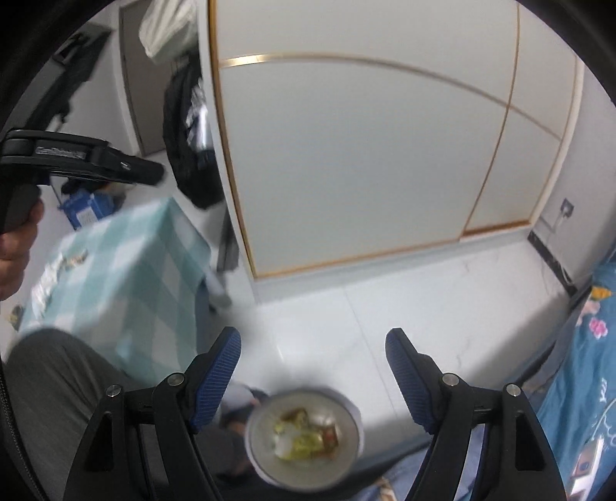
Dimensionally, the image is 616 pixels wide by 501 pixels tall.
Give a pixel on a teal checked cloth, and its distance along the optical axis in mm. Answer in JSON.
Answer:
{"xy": [131, 270], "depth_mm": 306}

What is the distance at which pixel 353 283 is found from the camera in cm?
83.7

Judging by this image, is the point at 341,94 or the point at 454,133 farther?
the point at 454,133

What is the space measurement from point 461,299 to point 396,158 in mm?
599

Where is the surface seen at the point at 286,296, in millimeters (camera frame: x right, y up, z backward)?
(-92, -96, -795)

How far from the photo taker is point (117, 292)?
0.907 ft

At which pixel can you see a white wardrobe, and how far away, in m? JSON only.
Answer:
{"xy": [366, 154], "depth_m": 0.477}

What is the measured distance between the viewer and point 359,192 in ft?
1.824

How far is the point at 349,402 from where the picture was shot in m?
0.382

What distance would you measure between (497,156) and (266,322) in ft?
3.139

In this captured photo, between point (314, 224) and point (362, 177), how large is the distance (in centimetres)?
17.0

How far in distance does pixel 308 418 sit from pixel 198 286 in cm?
43.6

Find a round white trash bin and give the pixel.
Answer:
(262,455)

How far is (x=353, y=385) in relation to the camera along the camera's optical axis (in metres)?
0.608

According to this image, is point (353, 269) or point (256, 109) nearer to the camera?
point (256, 109)

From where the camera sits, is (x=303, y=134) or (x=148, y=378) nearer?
(x=148, y=378)

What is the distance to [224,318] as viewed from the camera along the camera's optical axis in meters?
0.743

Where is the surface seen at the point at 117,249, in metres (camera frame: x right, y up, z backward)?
(-0.377, 0.036, -0.342)

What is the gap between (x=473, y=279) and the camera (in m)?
0.842

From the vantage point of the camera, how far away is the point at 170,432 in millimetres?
48
